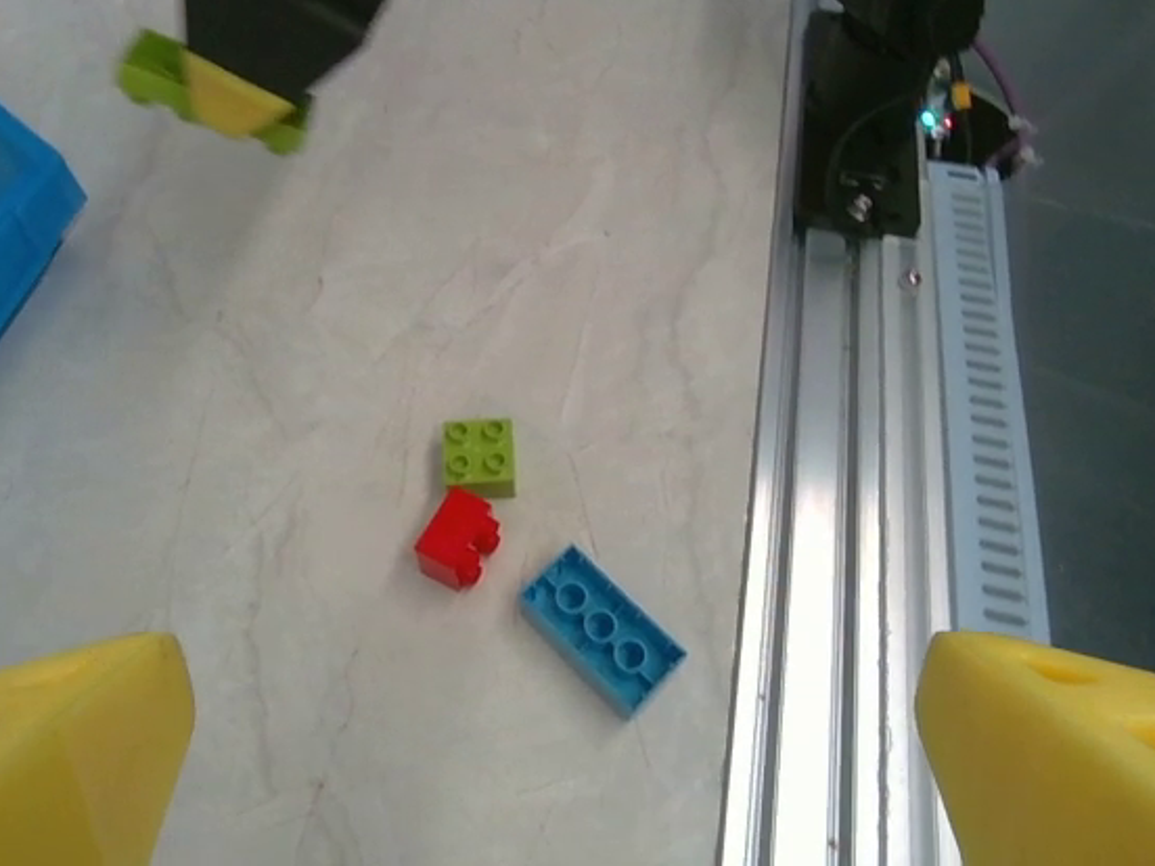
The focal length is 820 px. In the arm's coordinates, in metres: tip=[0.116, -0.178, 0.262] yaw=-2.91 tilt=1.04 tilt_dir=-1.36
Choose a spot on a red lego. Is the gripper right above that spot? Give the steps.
Red lego: pixel (459, 536)
Spot straight below the gripper: (535, 838)
Offset right in the image: about -0.030 m
Offset up in the image: about 0.107 m
Image right, in the arm's axes = (cos(yaw), sin(yaw)) = (cos(-2.91), sin(-2.91)) = (-0.973, -0.230)
Image up, in the arm's axes = (-sin(yaw), cos(yaw)) = (0.230, -0.973)
Move = offset right * image right + offset up * image up = -0.030 * (-0.973, -0.230) + 0.107 * (0.230, -0.973) = (0.054, -0.097) m
New position = tip + move = (0.116, -0.178) + (0.054, -0.097) = (0.170, -0.275) m
Distance to move = sqrt(0.054^2 + (-0.097)^2) = 0.111 m
Lined up (within 0.02 m)? 0.111 >= 0.02, so no
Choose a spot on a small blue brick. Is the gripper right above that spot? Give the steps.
Small blue brick: pixel (589, 620)
Spot straight below the gripper: (535, 838)
Offset right in the image: about 0.022 m
Offset up in the image: about 0.077 m
Image right, in the arm's axes = (cos(yaw), sin(yaw)) = (cos(-2.91), sin(-2.91)) = (-0.973, -0.230)
Image up, in the arm's axes = (-sin(yaw), cos(yaw)) = (0.230, -0.973)
Move = offset right * image right + offset up * image up = 0.022 * (-0.973, -0.230) + 0.077 * (0.230, -0.973) = (-0.004, -0.080) m
New position = tip + move = (0.116, -0.178) + (-0.004, -0.080) = (0.112, -0.258) m
Distance to move = sqrt((-0.004)^2 + (-0.080)^2) = 0.080 m
Lined up (within 0.02 m)? 0.080 >= 0.02, so no
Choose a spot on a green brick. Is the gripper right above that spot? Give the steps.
Green brick: pixel (478, 446)
Spot straight below the gripper: (535, 838)
Offset right in the image: about -0.026 m
Offset up in the image: about 0.153 m
Image right, in the arm's axes = (cos(yaw), sin(yaw)) = (cos(-2.91), sin(-2.91)) = (-0.973, -0.230)
Image up, in the arm's axes = (-sin(yaw), cos(yaw)) = (0.230, -0.973)
Move = offset right * image right + offset up * image up = -0.026 * (-0.973, -0.230) + 0.153 * (0.230, -0.973) = (0.060, -0.143) m
New position = tip + move = (0.116, -0.178) + (0.060, -0.143) = (0.176, -0.321) m
Distance to move = sqrt(0.060^2 + (-0.143)^2) = 0.155 m
Lined up (within 0.02 m)? 0.155 >= 0.02, so no
